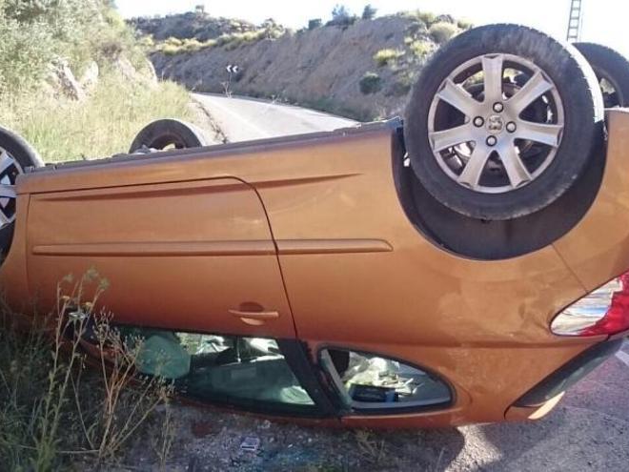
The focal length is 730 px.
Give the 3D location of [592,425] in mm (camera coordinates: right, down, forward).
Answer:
(1330, 908, 3513)

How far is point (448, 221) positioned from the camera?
9.00 ft

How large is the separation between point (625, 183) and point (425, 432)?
152cm

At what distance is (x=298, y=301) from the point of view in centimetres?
288

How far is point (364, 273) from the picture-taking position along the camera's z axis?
2.75 metres

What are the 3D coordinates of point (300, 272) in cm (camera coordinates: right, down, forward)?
(-5, 14, 284)

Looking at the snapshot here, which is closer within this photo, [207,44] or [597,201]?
[597,201]

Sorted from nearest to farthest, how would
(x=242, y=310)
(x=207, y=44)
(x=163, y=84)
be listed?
1. (x=242, y=310)
2. (x=163, y=84)
3. (x=207, y=44)

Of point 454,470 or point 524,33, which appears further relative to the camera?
point 454,470

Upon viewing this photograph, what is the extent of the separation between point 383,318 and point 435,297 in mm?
225

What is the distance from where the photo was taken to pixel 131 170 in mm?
3136

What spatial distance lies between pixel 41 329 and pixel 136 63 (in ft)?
69.1

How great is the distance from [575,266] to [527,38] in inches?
31.8

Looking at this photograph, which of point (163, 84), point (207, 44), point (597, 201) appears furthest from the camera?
point (207, 44)

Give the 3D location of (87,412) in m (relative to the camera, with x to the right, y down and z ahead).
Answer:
(-1.02, 0.79, 3.22)

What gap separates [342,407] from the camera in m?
3.07

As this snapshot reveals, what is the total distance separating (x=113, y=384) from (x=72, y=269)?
23.6 inches

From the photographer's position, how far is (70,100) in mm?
11797

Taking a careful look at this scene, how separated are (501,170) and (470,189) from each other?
0.49ft

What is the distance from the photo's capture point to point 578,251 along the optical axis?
2495 millimetres

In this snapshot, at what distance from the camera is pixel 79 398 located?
3384 millimetres

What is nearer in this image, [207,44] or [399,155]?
[399,155]

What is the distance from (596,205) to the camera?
247 cm
